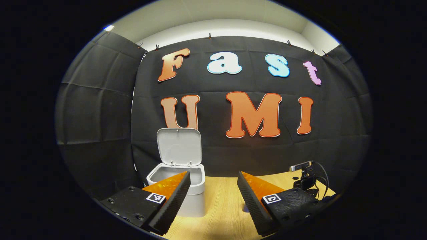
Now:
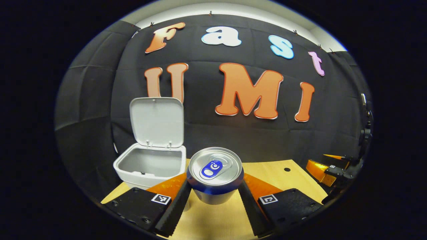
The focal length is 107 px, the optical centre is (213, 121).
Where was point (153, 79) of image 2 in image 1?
[170, 108]
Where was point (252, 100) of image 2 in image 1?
[256, 122]
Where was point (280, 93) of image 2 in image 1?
[280, 112]
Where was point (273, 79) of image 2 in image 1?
[272, 101]
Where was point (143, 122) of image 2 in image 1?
[168, 147]
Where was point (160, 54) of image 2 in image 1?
[172, 83]
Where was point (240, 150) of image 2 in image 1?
[250, 166]
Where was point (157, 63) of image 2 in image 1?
[171, 93]
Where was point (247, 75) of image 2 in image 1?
[249, 101]
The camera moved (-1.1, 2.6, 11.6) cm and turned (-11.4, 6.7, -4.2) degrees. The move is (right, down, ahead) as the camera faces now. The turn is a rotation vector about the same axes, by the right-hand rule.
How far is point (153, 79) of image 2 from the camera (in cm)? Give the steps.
In image 1: (170, 108)
Lens distortion: too large to triangulate
Depth ≈ 56.5 cm
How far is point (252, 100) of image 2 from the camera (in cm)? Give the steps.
In image 1: (256, 122)
Lens distortion: too large to triangulate
Depth ≈ 56.2 cm
